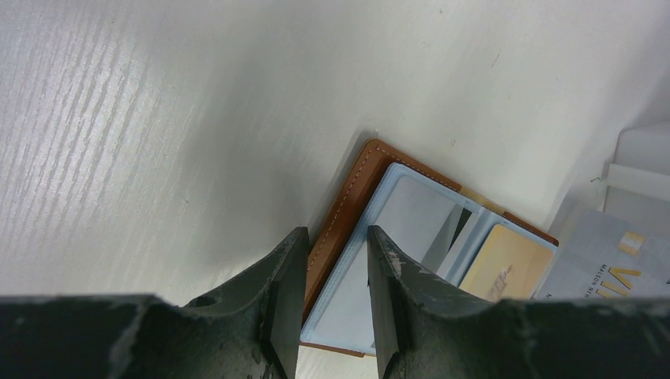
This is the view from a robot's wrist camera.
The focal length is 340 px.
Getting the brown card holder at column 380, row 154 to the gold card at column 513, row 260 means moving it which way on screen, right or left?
right
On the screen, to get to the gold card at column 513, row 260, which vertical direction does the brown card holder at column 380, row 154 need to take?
down
